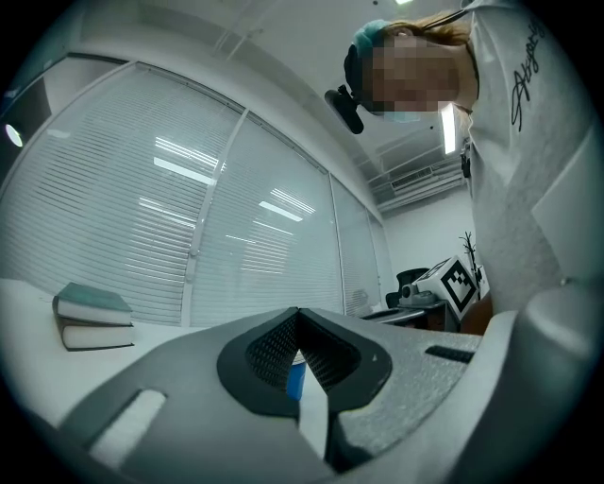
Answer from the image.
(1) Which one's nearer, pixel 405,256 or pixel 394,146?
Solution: Pixel 394,146.
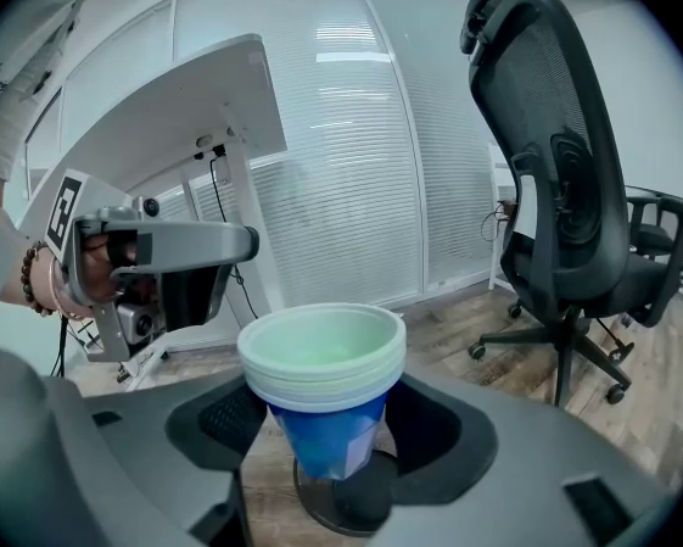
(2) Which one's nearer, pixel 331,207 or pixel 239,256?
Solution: Pixel 239,256.
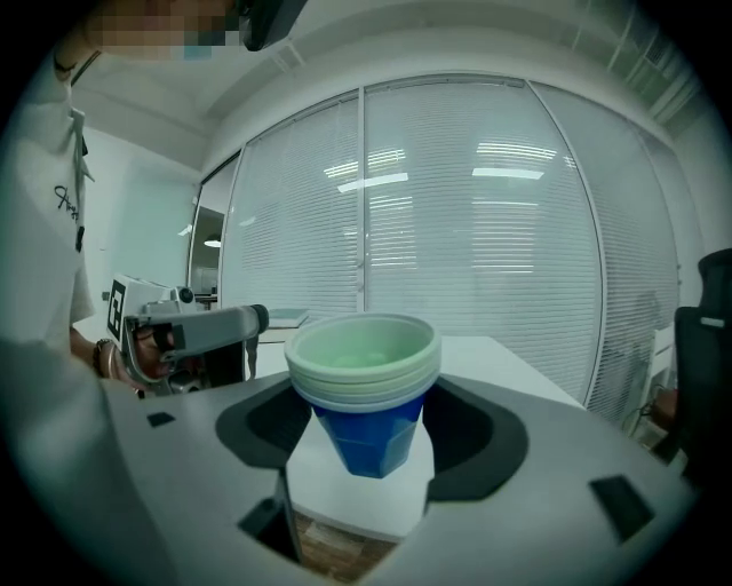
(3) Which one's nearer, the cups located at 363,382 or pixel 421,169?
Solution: The cups located at 363,382.
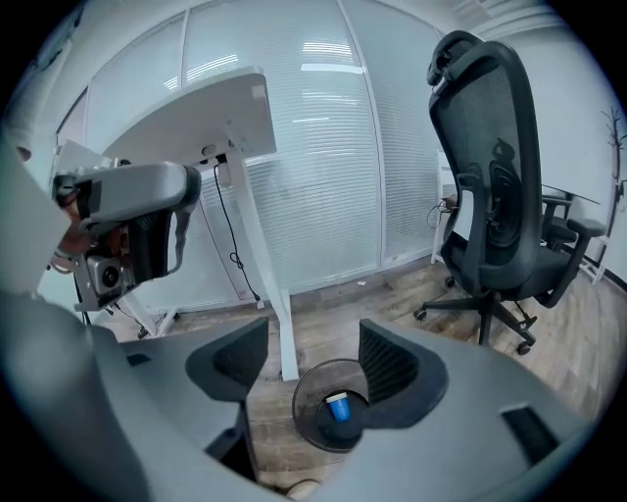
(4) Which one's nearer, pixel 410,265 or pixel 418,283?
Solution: Pixel 418,283.
